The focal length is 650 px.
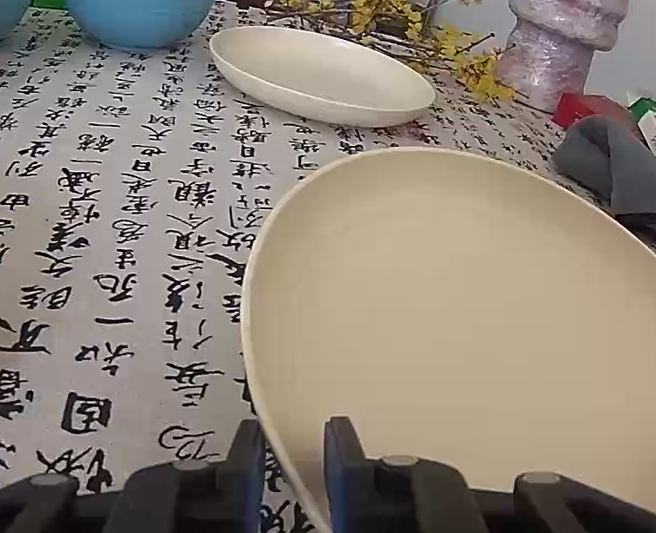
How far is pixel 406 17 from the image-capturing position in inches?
26.48

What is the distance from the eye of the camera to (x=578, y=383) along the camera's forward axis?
0.758 ft

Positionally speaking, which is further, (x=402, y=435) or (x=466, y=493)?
(x=402, y=435)

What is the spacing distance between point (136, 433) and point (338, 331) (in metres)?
0.083

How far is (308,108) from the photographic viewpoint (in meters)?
0.476

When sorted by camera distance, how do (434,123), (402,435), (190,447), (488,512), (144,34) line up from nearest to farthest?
(488,512), (402,435), (190,447), (144,34), (434,123)

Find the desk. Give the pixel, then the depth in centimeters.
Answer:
[130,182], 35.7 centimeters

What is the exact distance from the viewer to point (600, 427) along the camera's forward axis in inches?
8.63

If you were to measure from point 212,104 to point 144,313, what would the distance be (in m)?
0.249

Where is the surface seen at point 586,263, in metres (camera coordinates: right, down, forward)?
(0.108, -0.002, 0.257)

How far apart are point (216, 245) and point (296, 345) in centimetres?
15.0

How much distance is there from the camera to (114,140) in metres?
0.395

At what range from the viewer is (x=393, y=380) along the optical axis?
208mm

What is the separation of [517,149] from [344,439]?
1.632ft

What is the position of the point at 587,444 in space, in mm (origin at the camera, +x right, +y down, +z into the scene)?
(93, 63, 214)

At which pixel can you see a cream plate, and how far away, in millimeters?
(478, 339), 232 millimeters

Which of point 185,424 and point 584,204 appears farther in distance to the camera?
point 584,204

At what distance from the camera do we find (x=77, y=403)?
223mm

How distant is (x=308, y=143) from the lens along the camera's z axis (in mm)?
459
